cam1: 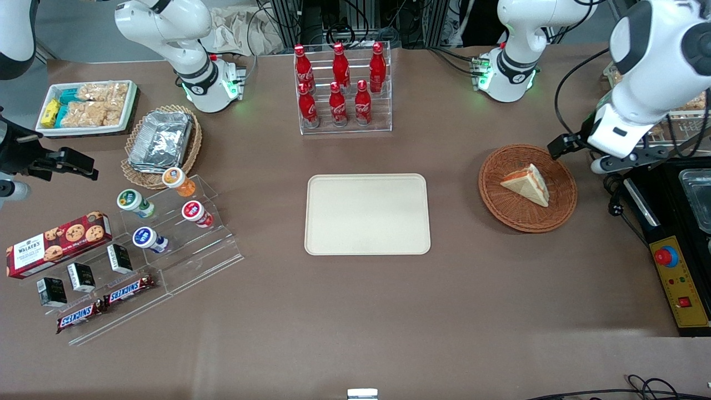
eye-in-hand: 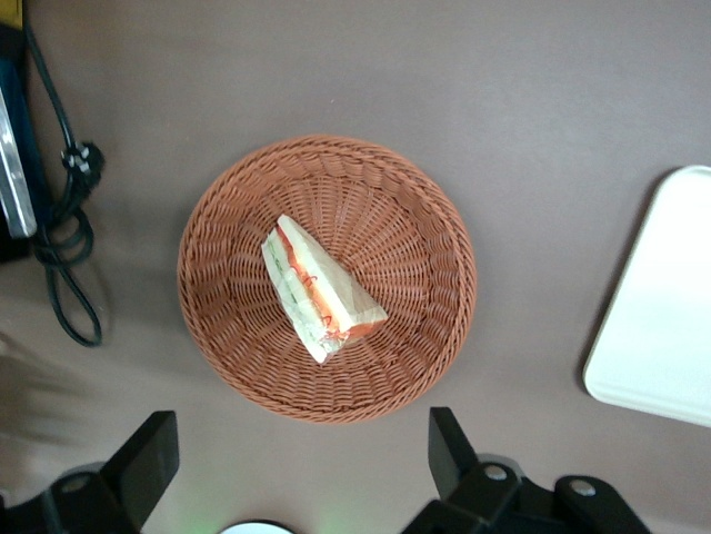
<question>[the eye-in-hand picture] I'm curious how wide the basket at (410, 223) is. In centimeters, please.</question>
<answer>~29.1 cm.</answer>
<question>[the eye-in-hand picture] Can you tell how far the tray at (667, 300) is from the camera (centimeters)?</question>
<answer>~45.7 cm.</answer>
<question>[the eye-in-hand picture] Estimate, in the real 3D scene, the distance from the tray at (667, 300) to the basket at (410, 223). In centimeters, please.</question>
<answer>~28.8 cm.</answer>
